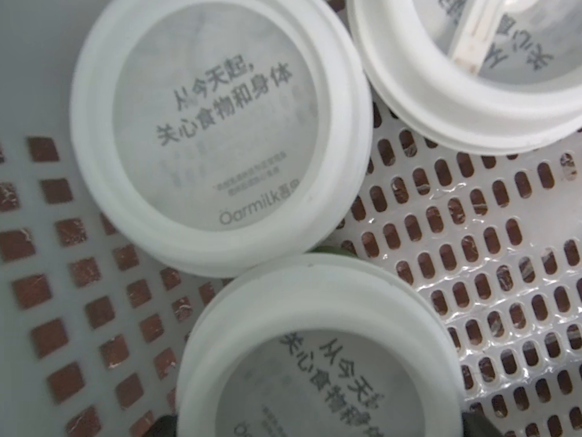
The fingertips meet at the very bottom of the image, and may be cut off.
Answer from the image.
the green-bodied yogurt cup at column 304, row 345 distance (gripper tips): 2.3 cm
